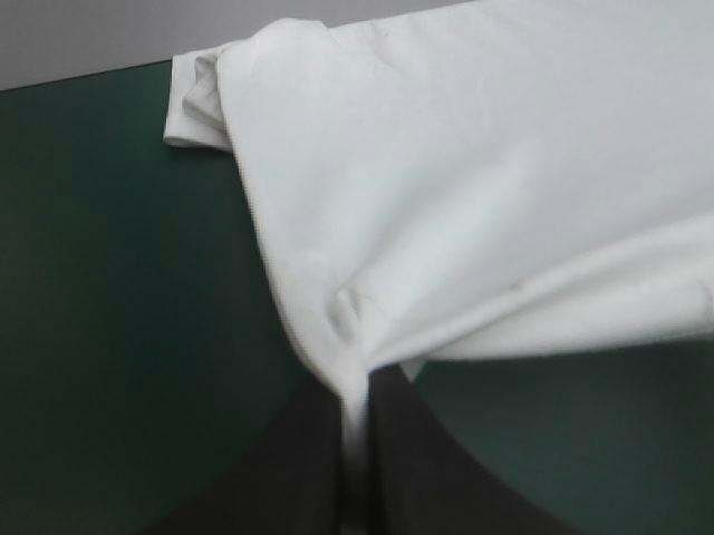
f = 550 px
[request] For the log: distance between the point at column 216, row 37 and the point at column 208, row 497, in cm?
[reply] 44.5 cm
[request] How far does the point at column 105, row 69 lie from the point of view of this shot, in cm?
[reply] 43.7 cm
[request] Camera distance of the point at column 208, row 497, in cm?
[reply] 6.7 cm
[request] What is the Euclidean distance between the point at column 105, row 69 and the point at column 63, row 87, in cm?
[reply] 3.4 cm
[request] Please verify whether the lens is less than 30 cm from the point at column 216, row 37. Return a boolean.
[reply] false
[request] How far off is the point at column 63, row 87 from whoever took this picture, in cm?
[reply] 42.4 cm
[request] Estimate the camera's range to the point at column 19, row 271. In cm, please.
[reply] 36.8 cm
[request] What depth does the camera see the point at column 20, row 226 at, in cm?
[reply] 38.4 cm
